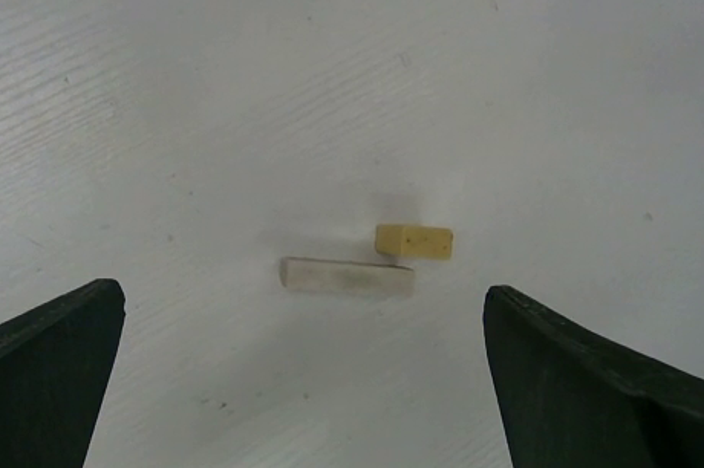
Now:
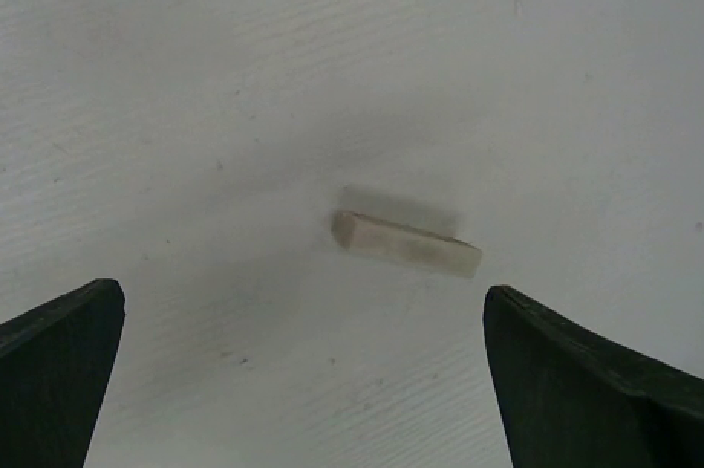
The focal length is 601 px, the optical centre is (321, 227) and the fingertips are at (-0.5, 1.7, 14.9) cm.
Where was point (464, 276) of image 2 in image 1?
[403, 294]
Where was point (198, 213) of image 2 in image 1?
[158, 280]
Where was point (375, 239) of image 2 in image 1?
[308, 274]
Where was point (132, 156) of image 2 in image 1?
[96, 241]
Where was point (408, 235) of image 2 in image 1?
[340, 266]
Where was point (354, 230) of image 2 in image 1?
[287, 269]
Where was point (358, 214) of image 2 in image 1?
[298, 258]
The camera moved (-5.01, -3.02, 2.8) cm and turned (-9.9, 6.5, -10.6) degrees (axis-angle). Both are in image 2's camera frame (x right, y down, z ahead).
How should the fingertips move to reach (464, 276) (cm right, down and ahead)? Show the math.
Same point in image 1: (403, 294)
Lens distortion: small
Corrected for the turn = (403, 294) rotated by (9.9, -6.5, 10.6) degrees = (330, 198)
Shift in x = 330 - 464 = -134 px
Pixels from centre = 330 - 321 = 9 px
Depth = (focal length * move right - pixels from centre * move ahead) / shift = (601 * (-5.01) - 9 * 2.8) / (-134) = (-3011.01 - 25.2) / (-134) = -3036.21 / (-134) = 22.7 cm
Right of the camera = (x - centre x) * depth / focal length = (464 - 321) * 22.7 / 601 = 5.4 cm
Down from the camera = (y - centre y) * depth / focal length = (276 - 227) * 22.7 / 601 = 1.9 cm
Offset = (right, down, depth) - fingertips = (5.4, 1.9, 22.7) - (-0.5, 1.7, 14.9) = (5.9, 0.2, 7.8) cm
Between the fingers? no
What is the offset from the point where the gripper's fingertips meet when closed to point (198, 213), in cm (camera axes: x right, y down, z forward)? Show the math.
Same point in image 1: (158, 280)
Lens distortion: small
Corrected for the turn = (158, 280) rotated by (9.9, -6.5, 10.6) degrees = (84, 138)
Shift in x = 84 - 198 = -114 px
Pixels from centre = 84 - 321 = -237 px
Depth = (focal length * move right - pixels from centre * move ahead) / shift = (601 * (-5.01) - (-237) * 2.8) / (-114) = (-3011.01 - (-663.6)) / (-114) = -2347.41 / (-114) = 20.6 cm
Right of the camera = (x - centre x) * depth / focal length = (198 - 321) * 20.6 / 601 = -4.2 cm
Down from the camera = (y - centre y) * depth / focal length = (213 - 227) * 20.6 / 601 = -0.5 cm
Offset = (right, down, depth) - fingertips = (-4.2, -0.5, 20.6) - (-0.5, 1.7, 14.9) = (-3.7, -2.2, 5.7) cm
Between the fingers? no
